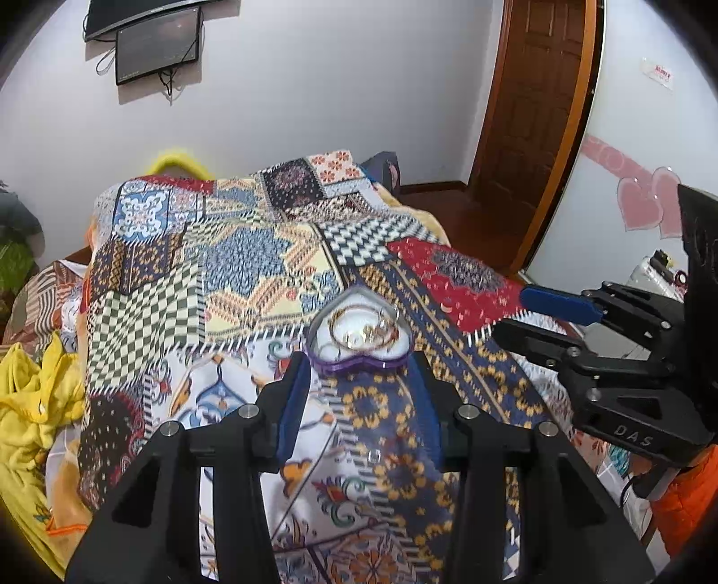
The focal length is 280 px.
Q1. Tell me if the spot at pixel [307, 321] is nearer to the camera than 0.6 m. (Y/N)
A1. Y.

Q2. Tell me if the spot at pixel [428, 175] is nearer to the camera than 1.3 m. (Y/N)
A2. N.

Q3. Tell me if the spot at pixel [314, 162] is nearer to the camera than 2 m. (Y/N)
A3. Y.

Q4. Tell me if the spot at pixel [287, 111] is nearer to the camera than 0.7 m. (Y/N)
A4. N.

Q5. Tell me if the spot at pixel [447, 85] is nearer to the camera than 0.68 m. (Y/N)
A5. N.

Q6. Tell me if the spot at pixel [408, 249] is nearer to the camera than 0.7 m. (Y/N)
A6. Y.

Q7. how far away is the spot at pixel [582, 255] from the camera in this shot
[m]
A7. 0.863 m, roughly.

